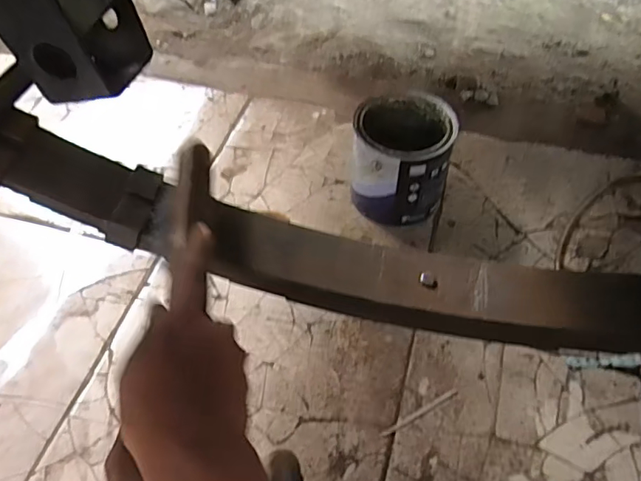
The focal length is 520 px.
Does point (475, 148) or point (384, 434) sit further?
point (475, 148)

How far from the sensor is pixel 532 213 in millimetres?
797

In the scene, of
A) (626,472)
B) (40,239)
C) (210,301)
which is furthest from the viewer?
(40,239)

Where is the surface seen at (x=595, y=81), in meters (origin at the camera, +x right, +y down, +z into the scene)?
(0.504, -0.291, 0.935)

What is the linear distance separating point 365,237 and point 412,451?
310 mm

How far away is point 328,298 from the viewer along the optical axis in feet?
1.54

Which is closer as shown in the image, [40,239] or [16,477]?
[16,477]

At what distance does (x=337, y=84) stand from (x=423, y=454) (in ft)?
2.21

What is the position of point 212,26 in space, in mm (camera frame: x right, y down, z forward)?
(-237, -469, 1131)

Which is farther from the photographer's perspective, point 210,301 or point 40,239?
point 40,239

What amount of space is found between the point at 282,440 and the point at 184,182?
13.90 inches

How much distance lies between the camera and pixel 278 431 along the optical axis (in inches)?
24.96

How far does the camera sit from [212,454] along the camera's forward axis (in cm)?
30.9

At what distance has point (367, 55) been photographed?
1.01 metres

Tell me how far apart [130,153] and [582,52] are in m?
0.87

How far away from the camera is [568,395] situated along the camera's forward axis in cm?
64.4

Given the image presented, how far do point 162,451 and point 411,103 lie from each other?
24.16 inches

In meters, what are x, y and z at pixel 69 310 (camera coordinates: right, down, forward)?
(-0.352, 0.098, 0.733)

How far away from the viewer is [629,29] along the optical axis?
3.493 ft

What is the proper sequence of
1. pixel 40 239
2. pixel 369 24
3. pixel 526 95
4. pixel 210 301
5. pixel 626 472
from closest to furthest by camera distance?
pixel 626 472 < pixel 210 301 < pixel 40 239 < pixel 526 95 < pixel 369 24

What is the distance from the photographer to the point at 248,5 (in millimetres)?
1156

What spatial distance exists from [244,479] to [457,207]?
1.989 feet

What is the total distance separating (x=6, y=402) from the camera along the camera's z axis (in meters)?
0.66
